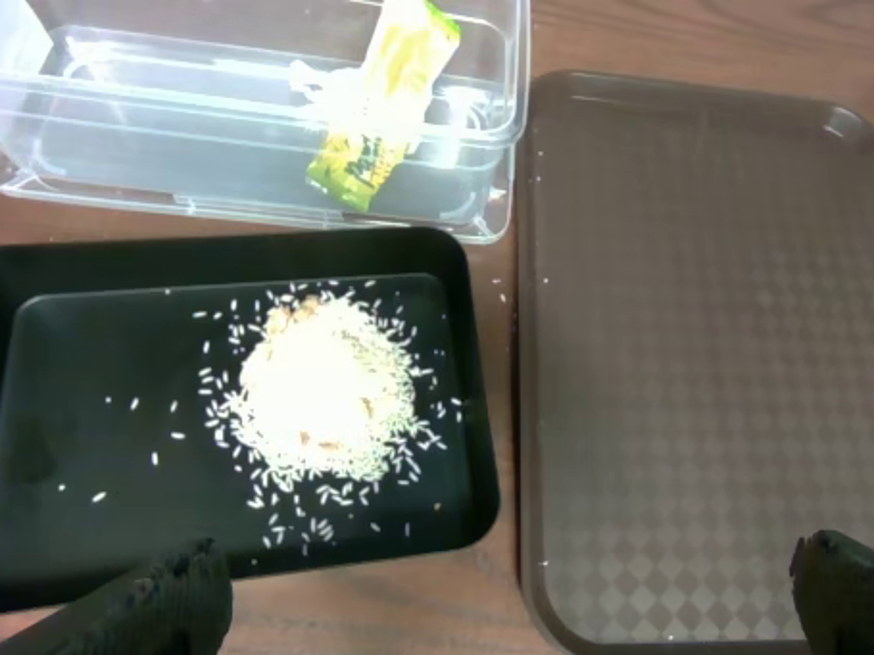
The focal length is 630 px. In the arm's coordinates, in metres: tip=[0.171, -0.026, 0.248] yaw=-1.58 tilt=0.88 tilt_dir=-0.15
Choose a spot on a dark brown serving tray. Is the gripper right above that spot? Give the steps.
Dark brown serving tray: at (744, 419)
Where the gripper would land: (424, 606)
Error right in the image ≈ 0.196 m
Error up in the image ≈ 0.112 m
Image right, in the arm's axes = (cos(yaw), sin(yaw)) = (cos(-1.58), sin(-1.58)) = (-0.009, -1.000)
Image up, in the arm's axes = (-sin(yaw), cos(yaw)) = (1.000, -0.009)
Move = error right × image right + error up × image up = 0.196 × (-0.009, -1.000) + 0.112 × (1.000, -0.009) = (0.110, -0.197) m
Target = tip + move = (0.171, -0.026) + (0.110, -0.197) = (0.281, -0.223) m
Distance to move = √(0.110² + (-0.197)²) = 0.226 m
Lined up (within 0.02 m)? 0.226 ≥ 0.02, so no
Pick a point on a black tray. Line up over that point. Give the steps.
Black tray: at (70, 337)
Where the gripper would land: (424, 606)
Error right in the image ≈ -0.209 m
Error up in the image ≈ 0.140 m
Image right, in the arm's axes = (cos(yaw), sin(yaw)) = (cos(-1.58), sin(-1.58)) = (-0.009, -1.000)
Image up, in the arm's axes = (-sin(yaw), cos(yaw)) = (1.000, -0.009)
Move = error right × image right + error up × image up = -0.209 × (-0.009, -1.000) + 0.140 × (1.000, -0.009) = (0.142, 0.208) m
Target = tip + move = (0.171, -0.026) + (0.142, 0.208) = (0.313, 0.182) m
Distance to move = √(0.142² + 0.208²) = 0.252 m
Lined up to begin with (within 0.02 m)? 0.252 ≥ 0.02, so no
